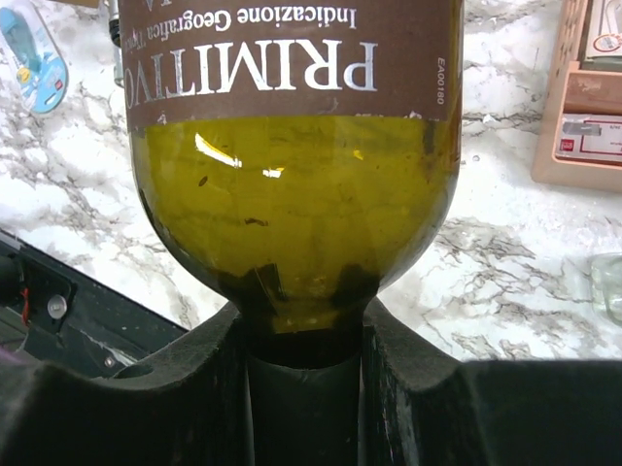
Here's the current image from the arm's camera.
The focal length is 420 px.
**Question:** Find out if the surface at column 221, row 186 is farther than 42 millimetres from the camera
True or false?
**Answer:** true

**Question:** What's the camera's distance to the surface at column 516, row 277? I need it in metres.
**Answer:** That's 0.364 metres.

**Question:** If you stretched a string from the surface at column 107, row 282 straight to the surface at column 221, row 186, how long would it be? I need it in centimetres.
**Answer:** I get 49.5 centimetres.

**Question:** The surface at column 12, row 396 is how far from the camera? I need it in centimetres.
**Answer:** It's about 3.5 centimetres away.

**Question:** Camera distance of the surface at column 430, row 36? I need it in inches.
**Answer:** 3.2 inches from the camera.

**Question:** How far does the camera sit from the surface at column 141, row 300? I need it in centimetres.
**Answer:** About 49.8 centimetres from the camera.

